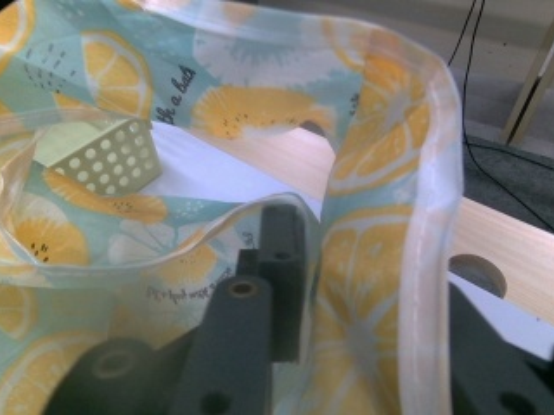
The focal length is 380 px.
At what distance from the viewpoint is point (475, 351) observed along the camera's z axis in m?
0.058

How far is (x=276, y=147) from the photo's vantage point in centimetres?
41.6

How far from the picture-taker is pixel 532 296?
283mm

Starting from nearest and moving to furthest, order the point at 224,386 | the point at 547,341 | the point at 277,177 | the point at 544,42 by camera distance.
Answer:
1. the point at 224,386
2. the point at 547,341
3. the point at 277,177
4. the point at 544,42

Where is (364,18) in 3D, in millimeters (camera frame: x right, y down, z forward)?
(312, -677, 1332)

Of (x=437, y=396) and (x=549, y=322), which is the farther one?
(x=549, y=322)

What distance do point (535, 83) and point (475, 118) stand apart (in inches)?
11.03

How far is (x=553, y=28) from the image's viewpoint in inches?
42.05

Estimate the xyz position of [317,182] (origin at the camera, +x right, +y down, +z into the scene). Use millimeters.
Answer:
(41, -25, 379)

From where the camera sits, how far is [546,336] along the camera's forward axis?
0.240 m

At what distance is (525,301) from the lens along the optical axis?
281 millimetres

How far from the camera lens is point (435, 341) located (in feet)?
0.197

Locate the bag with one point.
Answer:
(373, 260)

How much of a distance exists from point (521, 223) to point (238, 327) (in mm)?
350

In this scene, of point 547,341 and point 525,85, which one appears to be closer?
point 547,341

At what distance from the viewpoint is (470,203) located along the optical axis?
35.1cm

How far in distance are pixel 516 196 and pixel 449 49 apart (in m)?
0.538

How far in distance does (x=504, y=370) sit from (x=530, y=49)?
4.621ft
